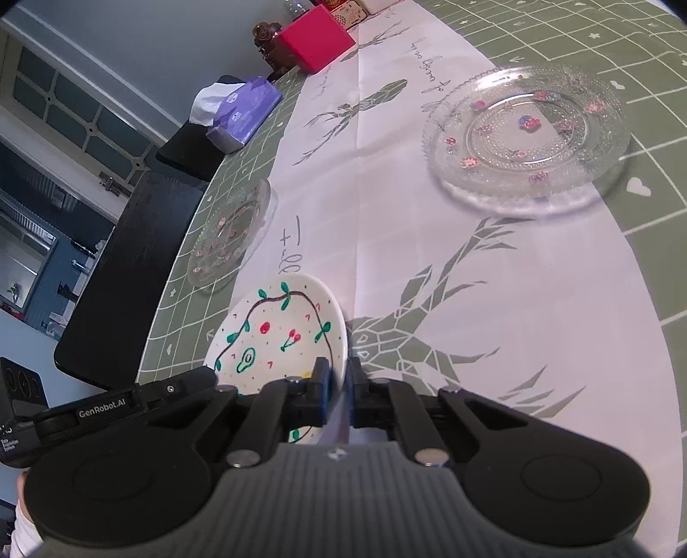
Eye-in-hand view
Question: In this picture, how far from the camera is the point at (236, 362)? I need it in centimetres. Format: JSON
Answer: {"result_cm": 23.6}

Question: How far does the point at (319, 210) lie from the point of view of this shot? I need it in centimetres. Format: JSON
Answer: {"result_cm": 27.5}

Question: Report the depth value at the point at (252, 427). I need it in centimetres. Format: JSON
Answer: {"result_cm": 6.8}

